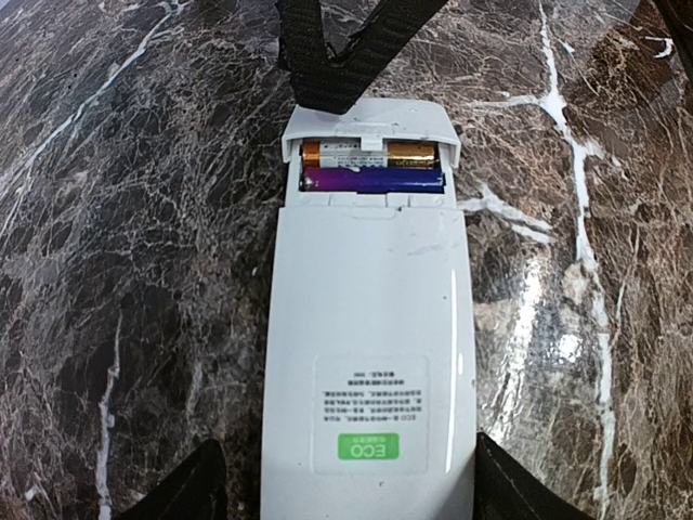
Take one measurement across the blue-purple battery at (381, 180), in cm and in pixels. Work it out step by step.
Actual span ≈ 4.3 cm
Endpoints: (302, 180), (443, 180)
Span in pixels = 443 - 302 = 141 px
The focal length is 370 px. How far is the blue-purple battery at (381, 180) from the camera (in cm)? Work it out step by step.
Distance from the camera = focal length × actual span / span in pixels = 370 × 4.3 / 141 = 11.3 cm
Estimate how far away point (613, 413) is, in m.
0.094
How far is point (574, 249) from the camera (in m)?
0.115
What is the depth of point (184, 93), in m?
0.149
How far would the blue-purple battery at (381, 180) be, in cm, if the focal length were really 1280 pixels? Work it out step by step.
Distance from the camera = focal length × actual span / span in pixels = 1280 × 4.3 / 141 = 39.0 cm
